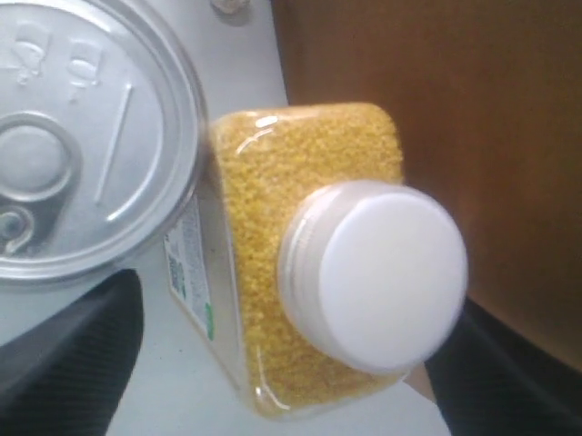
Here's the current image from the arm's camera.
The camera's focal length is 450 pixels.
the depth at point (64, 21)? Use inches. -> Roughly 4.1 in.
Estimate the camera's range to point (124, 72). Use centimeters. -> Roughly 11.0 cm.
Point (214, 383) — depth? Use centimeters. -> Roughly 23.9 cm.
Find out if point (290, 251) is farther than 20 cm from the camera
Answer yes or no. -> No.
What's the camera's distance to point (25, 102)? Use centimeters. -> Roughly 10.3 cm.
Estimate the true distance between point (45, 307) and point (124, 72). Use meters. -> Roughly 0.145 m.
